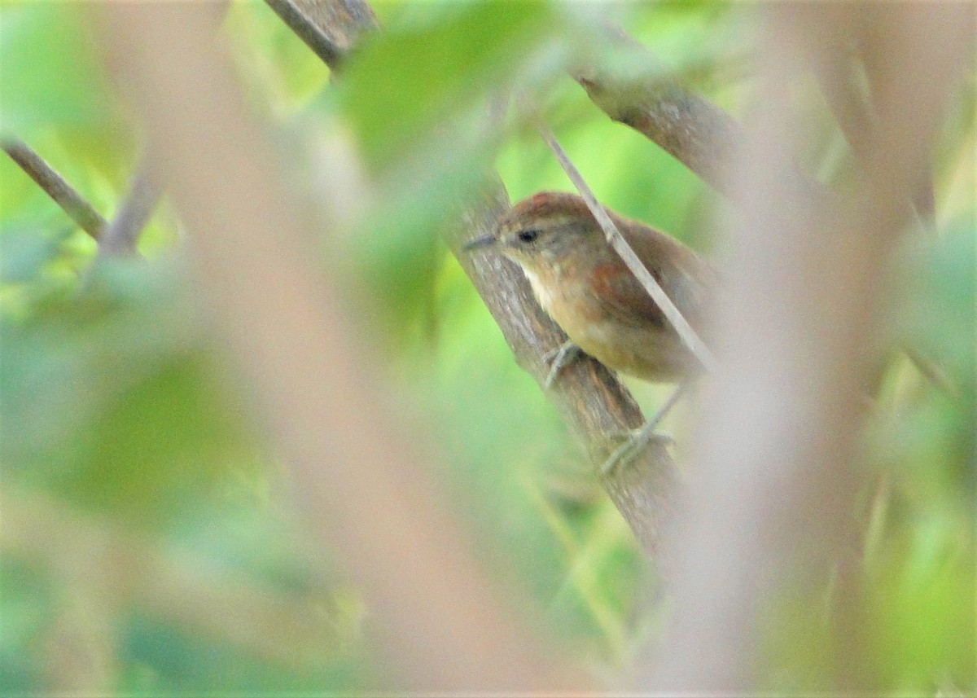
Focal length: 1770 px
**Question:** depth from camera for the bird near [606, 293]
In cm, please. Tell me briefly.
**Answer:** 43.6 centimeters or so.

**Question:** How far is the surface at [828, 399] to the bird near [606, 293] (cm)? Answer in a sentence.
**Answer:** My estimate is 25.6 centimeters.

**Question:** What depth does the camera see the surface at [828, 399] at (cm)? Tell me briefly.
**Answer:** Close to 18.0 centimeters.

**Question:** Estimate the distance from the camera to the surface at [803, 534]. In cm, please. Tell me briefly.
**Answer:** About 18.2 centimeters from the camera.

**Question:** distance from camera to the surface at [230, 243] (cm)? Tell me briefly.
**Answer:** Around 18.2 centimeters.

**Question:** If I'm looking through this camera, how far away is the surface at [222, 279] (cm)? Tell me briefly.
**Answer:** About 18.3 centimeters from the camera.

